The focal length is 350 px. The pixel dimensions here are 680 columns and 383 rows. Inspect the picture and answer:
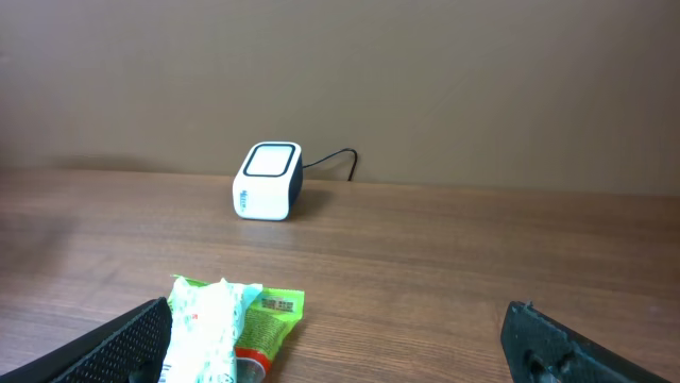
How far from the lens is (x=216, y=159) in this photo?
697mm

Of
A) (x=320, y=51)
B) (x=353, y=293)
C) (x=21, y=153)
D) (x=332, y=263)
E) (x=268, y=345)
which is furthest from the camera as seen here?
(x=21, y=153)

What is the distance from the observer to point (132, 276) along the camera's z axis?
0.416 metres

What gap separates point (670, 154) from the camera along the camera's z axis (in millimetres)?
515

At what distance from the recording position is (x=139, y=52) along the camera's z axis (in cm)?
63.4

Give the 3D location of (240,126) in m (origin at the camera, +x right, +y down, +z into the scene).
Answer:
(-0.183, -0.122, 0.654)

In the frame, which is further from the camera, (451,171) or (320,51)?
(451,171)

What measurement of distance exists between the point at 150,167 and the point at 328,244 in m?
0.502

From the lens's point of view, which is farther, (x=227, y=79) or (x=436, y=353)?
(x=227, y=79)

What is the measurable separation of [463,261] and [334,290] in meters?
0.162

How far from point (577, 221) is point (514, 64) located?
0.801 feet

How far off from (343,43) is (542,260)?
0.418m

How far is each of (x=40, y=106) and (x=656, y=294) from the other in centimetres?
108.2

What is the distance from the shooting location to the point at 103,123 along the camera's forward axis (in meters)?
0.722

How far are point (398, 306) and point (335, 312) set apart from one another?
0.214 ft

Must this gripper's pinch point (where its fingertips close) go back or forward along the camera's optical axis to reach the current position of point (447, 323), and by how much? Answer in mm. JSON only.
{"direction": "forward", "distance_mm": 233}

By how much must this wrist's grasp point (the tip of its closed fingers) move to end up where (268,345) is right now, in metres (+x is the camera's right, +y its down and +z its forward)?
(-0.057, 0.095, 0.193)

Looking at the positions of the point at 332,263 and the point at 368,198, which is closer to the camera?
the point at 332,263

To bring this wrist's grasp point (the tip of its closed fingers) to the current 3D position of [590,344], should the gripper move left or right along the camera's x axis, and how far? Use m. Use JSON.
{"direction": "right", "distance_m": 0.051}

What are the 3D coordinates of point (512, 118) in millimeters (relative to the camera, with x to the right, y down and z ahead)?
(277, -113, 541)

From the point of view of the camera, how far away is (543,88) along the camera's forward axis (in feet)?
1.685

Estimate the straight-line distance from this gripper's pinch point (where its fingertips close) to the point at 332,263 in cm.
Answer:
33.1

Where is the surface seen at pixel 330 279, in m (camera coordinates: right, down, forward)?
(-0.007, 0.102, 0.394)

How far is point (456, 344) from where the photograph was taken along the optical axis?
0.306 meters

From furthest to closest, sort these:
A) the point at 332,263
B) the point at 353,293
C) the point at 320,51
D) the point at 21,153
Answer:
the point at 21,153
the point at 320,51
the point at 332,263
the point at 353,293

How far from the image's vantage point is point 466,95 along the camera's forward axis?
54.1 centimetres

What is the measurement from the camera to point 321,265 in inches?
16.53
